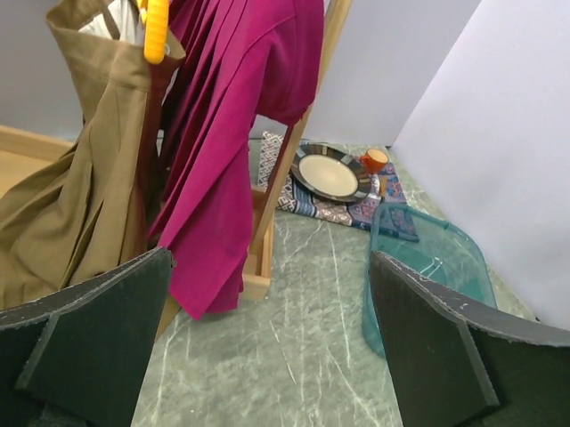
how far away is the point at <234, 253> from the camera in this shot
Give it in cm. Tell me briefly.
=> The point at <234, 253> is at a depth of 39.1cm.
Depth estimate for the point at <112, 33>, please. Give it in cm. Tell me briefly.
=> The camera is separated from the point at <112, 33> by 49.7cm.
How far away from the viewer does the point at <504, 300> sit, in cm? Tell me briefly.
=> The depth of the point at <504, 300> is 78.2cm.
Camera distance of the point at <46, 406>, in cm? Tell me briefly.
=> The point at <46, 406> has a depth from the camera of 7.4cm.
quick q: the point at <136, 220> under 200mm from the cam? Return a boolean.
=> false
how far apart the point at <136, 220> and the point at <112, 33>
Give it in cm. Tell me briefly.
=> The point at <112, 33> lies at a distance from the point at <136, 220> of about 29.2cm.
